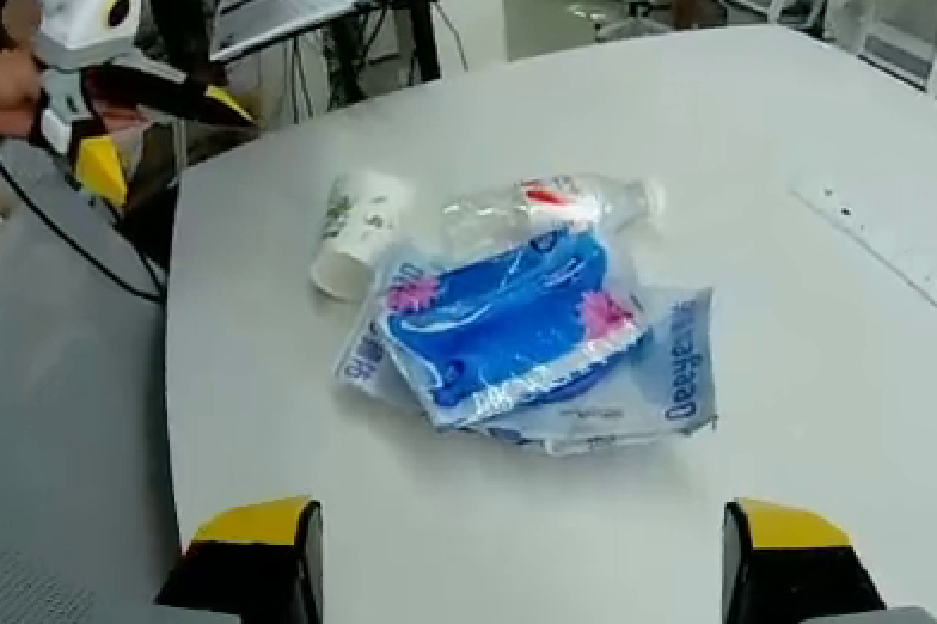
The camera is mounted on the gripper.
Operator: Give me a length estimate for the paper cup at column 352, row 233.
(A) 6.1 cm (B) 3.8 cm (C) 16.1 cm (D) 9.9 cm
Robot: D
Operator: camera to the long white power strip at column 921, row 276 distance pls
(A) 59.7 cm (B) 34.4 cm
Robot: B
